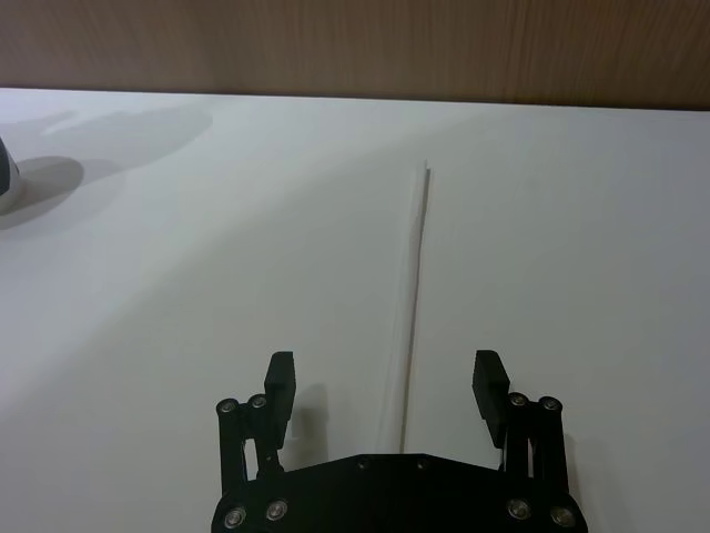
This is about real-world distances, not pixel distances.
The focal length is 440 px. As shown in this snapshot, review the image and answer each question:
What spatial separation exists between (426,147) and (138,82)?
0.298 meters

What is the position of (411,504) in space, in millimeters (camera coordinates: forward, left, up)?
(100, -12, -55)

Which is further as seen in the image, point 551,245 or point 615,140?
point 615,140

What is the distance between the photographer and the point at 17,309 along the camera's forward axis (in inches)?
9.29

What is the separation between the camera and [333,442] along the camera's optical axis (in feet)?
0.575

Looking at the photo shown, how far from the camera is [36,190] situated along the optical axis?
31.2cm

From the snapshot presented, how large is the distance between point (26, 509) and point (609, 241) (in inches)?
11.81

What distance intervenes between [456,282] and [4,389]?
225mm

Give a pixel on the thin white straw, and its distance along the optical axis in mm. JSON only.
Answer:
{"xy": [408, 299], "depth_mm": 224}

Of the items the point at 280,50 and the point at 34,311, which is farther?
the point at 280,50

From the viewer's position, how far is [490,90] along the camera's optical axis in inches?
13.89

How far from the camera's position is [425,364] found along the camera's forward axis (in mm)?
197

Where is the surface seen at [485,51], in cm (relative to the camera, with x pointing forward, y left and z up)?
(33.2, -9.8, 16.5)

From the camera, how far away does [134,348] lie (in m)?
0.214

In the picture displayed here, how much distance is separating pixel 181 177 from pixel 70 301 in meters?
0.116

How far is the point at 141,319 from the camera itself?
22.6 cm

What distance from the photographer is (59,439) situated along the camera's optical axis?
0.603 feet

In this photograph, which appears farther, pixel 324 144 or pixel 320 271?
pixel 324 144
